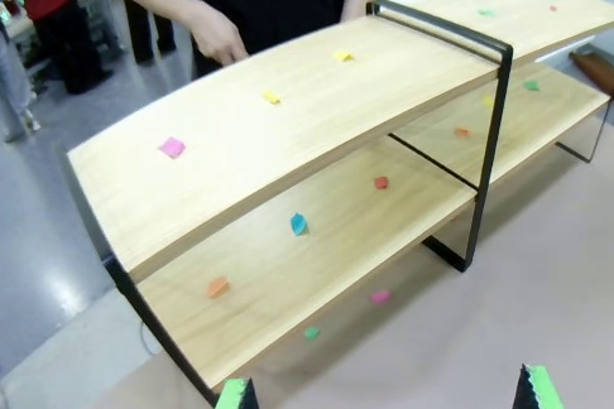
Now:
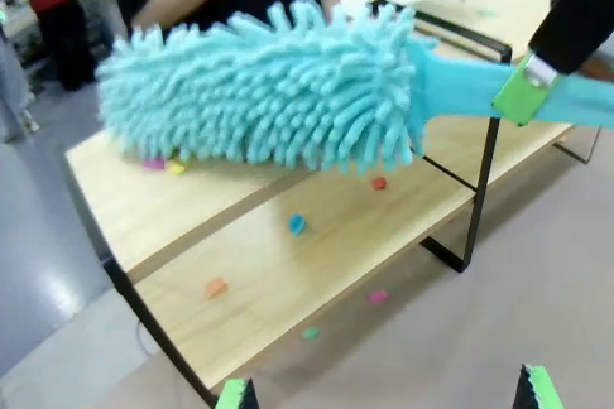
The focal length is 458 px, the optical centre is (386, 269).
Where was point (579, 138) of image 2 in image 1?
[581, 136]
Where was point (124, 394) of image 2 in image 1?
[126, 393]
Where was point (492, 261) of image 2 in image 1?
[493, 261]
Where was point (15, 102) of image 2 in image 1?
[18, 102]
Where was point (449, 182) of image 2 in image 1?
[450, 181]
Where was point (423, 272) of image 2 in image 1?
[425, 271]
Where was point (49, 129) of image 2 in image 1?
[51, 129]
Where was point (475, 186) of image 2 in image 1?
[477, 185]
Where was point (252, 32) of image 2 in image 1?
moved
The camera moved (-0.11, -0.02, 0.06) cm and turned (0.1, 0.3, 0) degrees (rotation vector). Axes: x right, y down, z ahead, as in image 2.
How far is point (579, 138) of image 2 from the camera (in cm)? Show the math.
Match in image 1: (581, 136)
Lens distortion: too large to triangulate
Depth by eye ≈ 92.3 cm
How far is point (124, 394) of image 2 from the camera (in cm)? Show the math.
Match in image 1: (126, 393)
Lens distortion: too large to triangulate
Depth by eye ≈ 56.1 cm
